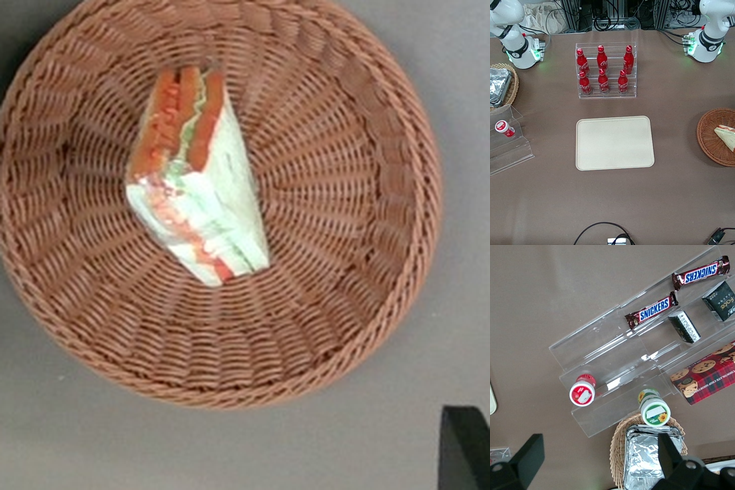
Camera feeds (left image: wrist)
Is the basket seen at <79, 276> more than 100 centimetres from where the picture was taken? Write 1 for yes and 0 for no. 0
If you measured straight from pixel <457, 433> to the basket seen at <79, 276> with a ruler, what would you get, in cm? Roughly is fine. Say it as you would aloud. Forty-five centimetres.
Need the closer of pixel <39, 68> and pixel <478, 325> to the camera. Pixel <39, 68>.
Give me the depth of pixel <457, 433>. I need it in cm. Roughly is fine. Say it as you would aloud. Thirteen centimetres.
